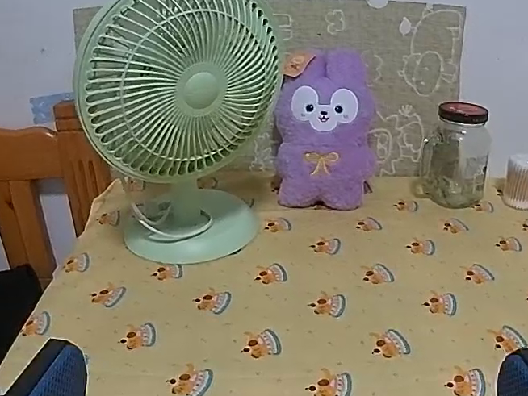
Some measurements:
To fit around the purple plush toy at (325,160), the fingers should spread 12cm.
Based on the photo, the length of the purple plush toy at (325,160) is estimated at 22cm.
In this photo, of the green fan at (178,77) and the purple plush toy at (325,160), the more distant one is the purple plush toy.
